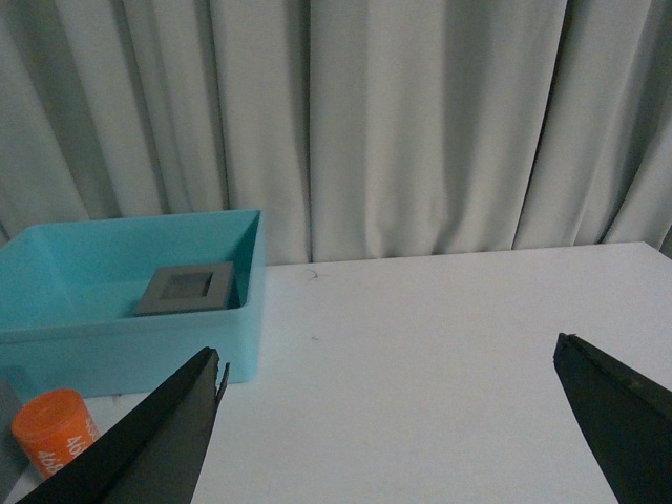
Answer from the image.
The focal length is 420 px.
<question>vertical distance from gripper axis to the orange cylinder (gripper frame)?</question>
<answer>Relative to where the jaws point in the wrist view, the orange cylinder is 18.9 cm down.</answer>
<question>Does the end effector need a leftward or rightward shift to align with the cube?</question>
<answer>Measured against the claw, the cube lies left.</answer>
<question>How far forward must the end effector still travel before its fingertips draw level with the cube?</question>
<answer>Counting only the direction the gripper points, the cube is ahead of the jaw tips by 29.9 cm.</answer>
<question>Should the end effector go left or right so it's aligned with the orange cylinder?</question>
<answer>To line up with the orange cylinder, the gripper must shift left.</answer>
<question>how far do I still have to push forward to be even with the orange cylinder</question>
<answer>Along the gripper's pointing direction, the orange cylinder lies ahead of the fingertips by 12.1 cm.</answer>
